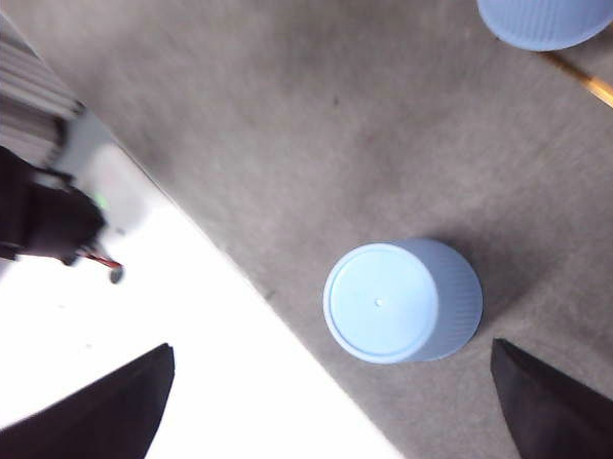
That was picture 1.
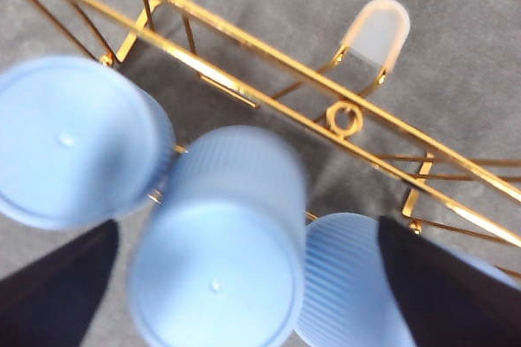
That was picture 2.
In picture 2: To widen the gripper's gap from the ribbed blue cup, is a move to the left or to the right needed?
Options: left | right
right

